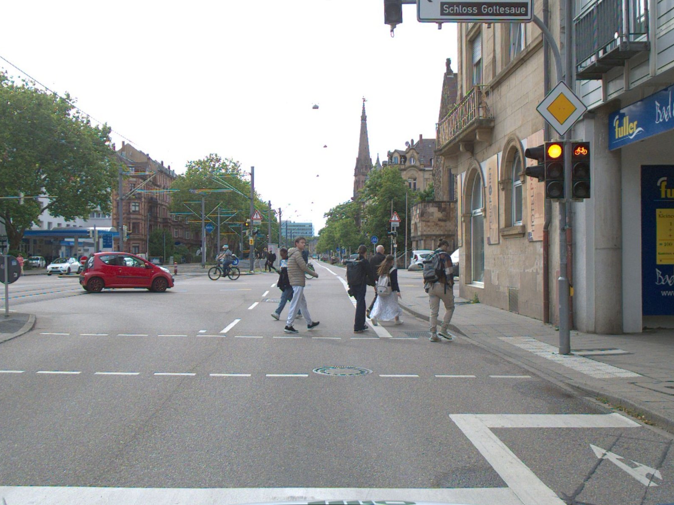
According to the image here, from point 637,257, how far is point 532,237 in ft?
8.69

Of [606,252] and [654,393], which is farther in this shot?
[606,252]

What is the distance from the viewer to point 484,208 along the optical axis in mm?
18816

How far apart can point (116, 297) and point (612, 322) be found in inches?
629

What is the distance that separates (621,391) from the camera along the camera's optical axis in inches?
279

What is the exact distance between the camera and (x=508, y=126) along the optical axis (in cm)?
1672

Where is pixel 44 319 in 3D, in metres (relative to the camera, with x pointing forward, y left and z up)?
(14.92, 6.45, -1.41)

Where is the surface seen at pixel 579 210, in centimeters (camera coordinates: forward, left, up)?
(1297, -459, 76)

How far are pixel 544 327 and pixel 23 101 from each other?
62.9 meters

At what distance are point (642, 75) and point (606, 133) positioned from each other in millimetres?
1935

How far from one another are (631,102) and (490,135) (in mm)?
5735

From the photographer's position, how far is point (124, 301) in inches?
819

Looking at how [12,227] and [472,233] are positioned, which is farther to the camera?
[12,227]

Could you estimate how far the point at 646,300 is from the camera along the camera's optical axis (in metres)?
12.7

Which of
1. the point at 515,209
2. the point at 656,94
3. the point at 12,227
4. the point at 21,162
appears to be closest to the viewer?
the point at 656,94

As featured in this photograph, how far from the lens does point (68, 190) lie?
245 feet

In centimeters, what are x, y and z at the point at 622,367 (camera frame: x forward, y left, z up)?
(892, -372, -143)

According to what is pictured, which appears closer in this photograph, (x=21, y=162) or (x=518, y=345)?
(x=518, y=345)

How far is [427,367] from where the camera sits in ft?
30.1

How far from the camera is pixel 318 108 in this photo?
37292mm

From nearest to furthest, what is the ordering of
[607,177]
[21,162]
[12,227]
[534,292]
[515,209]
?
[607,177] → [534,292] → [515,209] → [21,162] → [12,227]

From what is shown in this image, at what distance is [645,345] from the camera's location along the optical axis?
1083 cm

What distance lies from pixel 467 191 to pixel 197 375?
48.1 feet
